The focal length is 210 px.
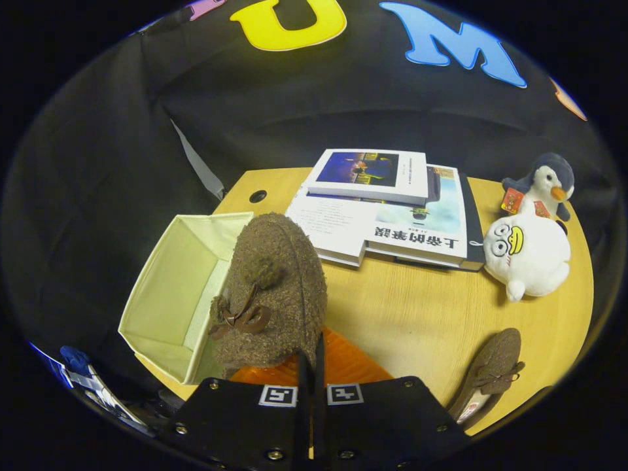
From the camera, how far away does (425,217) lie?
320 millimetres

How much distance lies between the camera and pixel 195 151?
30.41 inches

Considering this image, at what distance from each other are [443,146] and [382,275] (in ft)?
1.375

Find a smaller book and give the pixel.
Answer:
[370, 173]

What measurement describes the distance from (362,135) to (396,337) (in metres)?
0.553

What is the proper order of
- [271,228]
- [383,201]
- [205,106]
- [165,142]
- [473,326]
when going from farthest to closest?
[165,142] > [205,106] > [383,201] > [473,326] > [271,228]

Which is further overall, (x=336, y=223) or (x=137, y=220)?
(x=137, y=220)

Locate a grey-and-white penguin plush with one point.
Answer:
(544,183)

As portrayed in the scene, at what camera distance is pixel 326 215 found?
38.1cm

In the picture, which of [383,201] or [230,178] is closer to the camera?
[383,201]

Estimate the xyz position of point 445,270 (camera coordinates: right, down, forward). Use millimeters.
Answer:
(231, 68, 324)

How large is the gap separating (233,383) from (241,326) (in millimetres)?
45

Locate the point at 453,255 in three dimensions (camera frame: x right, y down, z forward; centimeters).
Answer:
(20.3, 3.1, 26.4)

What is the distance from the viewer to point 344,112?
1.571 feet

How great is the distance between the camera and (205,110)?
1.880 feet

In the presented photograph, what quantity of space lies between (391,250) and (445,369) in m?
0.243

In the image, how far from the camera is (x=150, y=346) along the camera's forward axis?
0.230 m

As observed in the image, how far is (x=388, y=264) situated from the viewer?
36.3 cm

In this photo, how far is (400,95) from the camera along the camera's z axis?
1.246 ft
